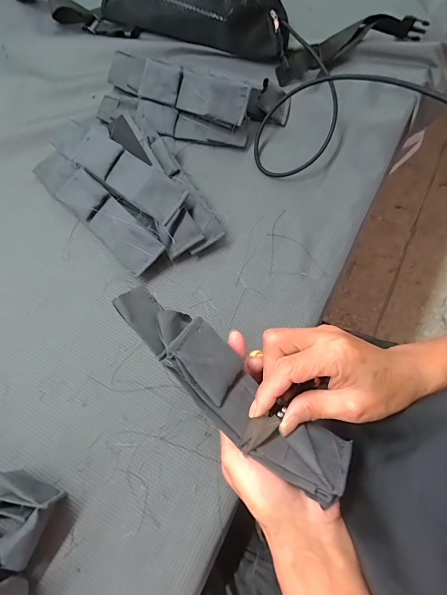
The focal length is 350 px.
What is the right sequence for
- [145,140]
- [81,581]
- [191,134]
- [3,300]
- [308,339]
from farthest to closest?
[191,134]
[145,140]
[3,300]
[81,581]
[308,339]

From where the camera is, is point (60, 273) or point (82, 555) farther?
point (60, 273)

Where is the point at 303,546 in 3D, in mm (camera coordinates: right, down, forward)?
(49, 153, 229)

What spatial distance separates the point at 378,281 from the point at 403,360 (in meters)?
1.152

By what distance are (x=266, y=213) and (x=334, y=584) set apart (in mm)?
347

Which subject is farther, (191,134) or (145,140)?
(191,134)

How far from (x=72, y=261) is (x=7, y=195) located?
0.418 ft

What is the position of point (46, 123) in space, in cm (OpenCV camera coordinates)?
(-23.5, -23.2, 45.0)

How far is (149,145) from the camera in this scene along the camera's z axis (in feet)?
1.364

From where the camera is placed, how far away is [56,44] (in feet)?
1.658

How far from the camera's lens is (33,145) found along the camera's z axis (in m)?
0.431

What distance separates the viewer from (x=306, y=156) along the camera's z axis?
49.9 cm

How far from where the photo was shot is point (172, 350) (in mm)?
238

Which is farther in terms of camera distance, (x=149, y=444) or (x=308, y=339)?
(x=149, y=444)

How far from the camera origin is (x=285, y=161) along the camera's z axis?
49.5 cm

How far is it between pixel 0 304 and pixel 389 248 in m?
1.371

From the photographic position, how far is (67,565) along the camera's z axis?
310 mm

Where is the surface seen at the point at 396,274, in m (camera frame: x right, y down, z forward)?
(0.652, -0.089, 1.356)

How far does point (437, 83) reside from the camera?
0.559 m

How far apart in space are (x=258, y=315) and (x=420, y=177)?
1504 mm

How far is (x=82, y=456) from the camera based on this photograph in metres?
0.336

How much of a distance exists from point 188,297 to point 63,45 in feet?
1.456

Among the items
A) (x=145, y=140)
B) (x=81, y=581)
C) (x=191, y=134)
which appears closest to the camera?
(x=81, y=581)
